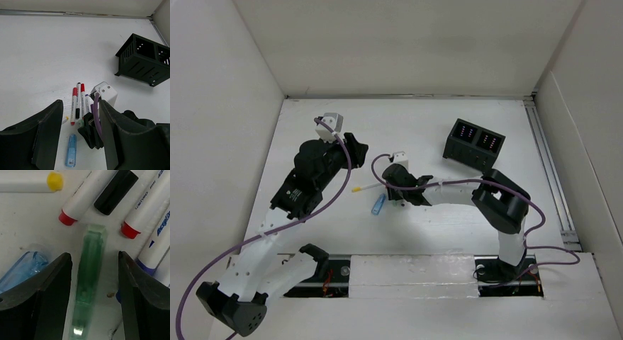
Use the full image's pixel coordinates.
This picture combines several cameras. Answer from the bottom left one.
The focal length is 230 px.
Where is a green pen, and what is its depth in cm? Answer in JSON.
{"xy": [88, 301], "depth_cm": 15.3}
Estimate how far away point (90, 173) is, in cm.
13.9
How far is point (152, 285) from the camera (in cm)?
9.1
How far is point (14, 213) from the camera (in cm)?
15.9
